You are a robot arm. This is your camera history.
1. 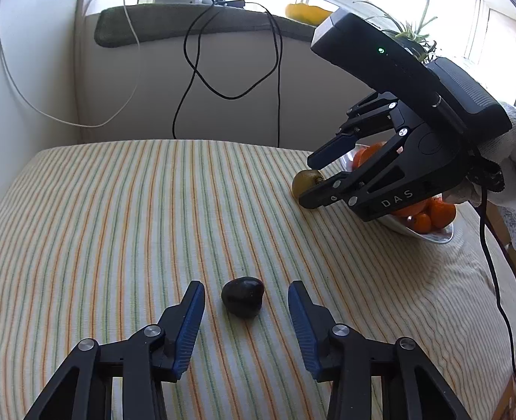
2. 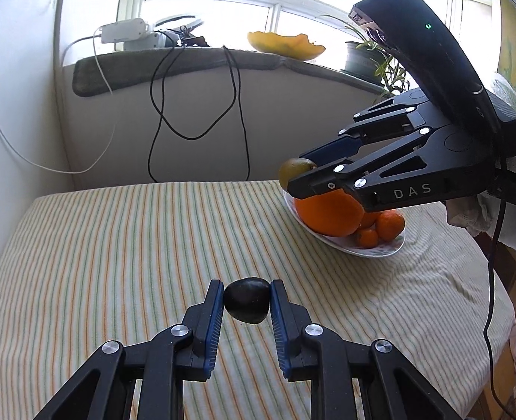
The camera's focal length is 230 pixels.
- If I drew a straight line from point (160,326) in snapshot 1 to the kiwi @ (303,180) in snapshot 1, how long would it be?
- Somewhere around 6.6 inches.
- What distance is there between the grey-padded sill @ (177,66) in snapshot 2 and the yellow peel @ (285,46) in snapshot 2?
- About 9.0 inches, straight-line.
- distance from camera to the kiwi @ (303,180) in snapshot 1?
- Somewhere near 8.1 inches.
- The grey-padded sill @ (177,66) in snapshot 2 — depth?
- It's roughly 13.8 inches from the lens.
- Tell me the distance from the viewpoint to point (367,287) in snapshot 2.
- The depth is 8.8 inches.
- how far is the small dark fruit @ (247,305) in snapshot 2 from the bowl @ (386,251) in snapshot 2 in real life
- Just about 7.8 inches.
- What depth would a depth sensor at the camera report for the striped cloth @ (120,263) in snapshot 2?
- I'd estimate 7.6 inches.
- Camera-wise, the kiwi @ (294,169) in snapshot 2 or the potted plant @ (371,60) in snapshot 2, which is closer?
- The closer one is the kiwi.
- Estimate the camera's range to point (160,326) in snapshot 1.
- Its depth is about 3.0 inches.
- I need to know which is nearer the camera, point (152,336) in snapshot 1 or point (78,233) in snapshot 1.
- The nearer one is point (152,336) in snapshot 1.
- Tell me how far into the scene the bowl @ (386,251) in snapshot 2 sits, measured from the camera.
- I'd estimate 9.1 inches.
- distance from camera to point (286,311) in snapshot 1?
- About 5.3 inches from the camera.
